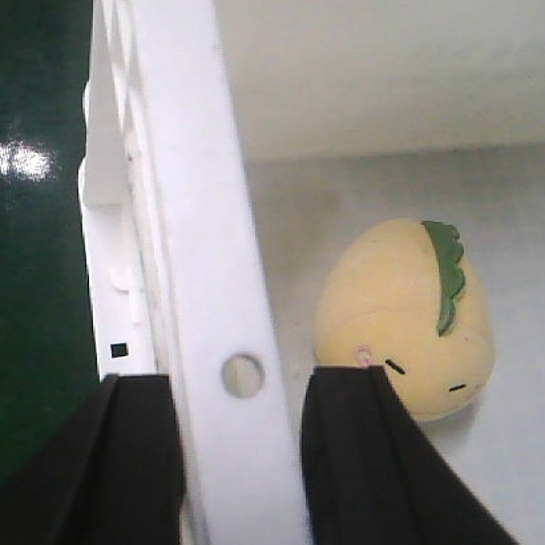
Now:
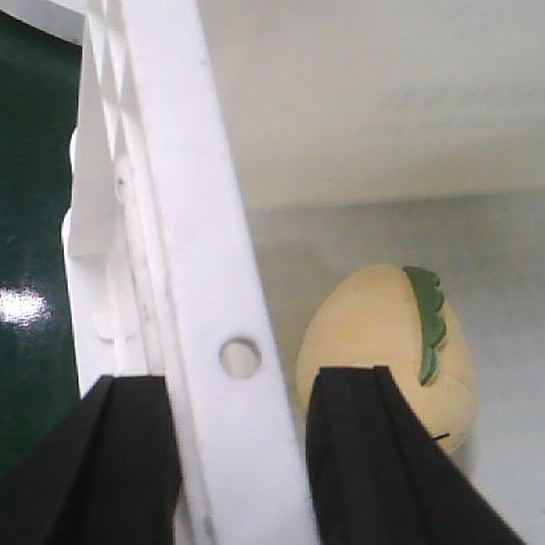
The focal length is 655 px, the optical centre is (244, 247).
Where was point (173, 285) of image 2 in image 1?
moved
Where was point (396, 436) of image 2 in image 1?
on the gripper
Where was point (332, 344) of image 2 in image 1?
[321, 303]
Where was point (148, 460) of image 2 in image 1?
on the gripper
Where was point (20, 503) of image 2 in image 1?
on the gripper
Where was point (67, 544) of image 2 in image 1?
on the gripper
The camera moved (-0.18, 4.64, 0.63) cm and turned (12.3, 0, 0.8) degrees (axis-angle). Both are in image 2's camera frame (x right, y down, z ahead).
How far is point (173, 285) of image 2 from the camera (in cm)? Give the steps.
Match in image 1: it moved, so can't triangulate
Estimated depth ≈ 10.3 cm
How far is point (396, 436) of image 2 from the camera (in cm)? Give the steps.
Match in image 1: it moves with the camera, so can't triangulate
Estimated depth ≈ 8.7 cm
